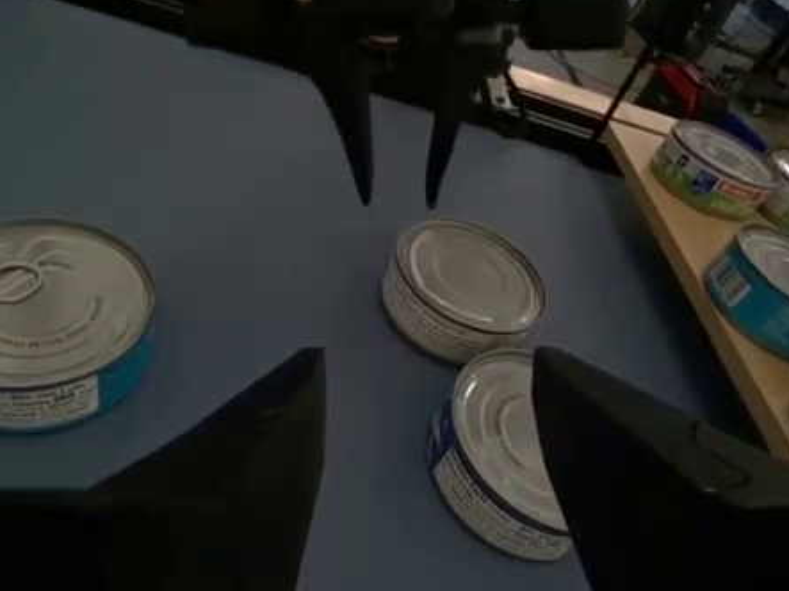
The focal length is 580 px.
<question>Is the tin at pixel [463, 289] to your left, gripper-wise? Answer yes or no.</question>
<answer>no</answer>
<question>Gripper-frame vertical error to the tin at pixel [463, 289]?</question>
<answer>down 54 millimetres</answer>
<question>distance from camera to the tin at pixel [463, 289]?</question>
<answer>roughly 293 millimetres</answer>
